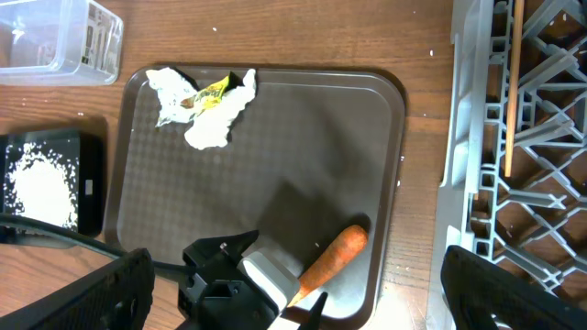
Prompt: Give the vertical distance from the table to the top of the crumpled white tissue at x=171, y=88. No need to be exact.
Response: 1 in

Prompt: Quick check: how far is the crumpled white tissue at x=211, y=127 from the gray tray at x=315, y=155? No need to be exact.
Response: 5 in

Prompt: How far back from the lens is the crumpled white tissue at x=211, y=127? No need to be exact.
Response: 15 in

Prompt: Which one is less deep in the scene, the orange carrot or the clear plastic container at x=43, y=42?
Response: the orange carrot

